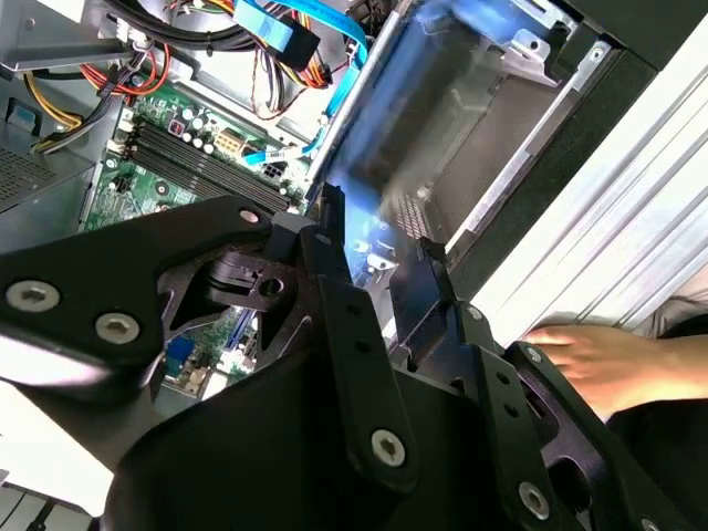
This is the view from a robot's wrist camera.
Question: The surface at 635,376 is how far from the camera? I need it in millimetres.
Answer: 408 millimetres

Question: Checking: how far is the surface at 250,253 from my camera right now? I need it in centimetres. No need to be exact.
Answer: 10 centimetres

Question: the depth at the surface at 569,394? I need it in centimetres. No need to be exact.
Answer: 10 centimetres

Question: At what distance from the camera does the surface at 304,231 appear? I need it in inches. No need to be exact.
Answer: 5 inches

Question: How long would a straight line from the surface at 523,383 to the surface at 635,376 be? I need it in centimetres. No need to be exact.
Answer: 38 centimetres

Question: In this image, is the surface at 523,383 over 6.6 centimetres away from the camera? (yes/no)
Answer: yes

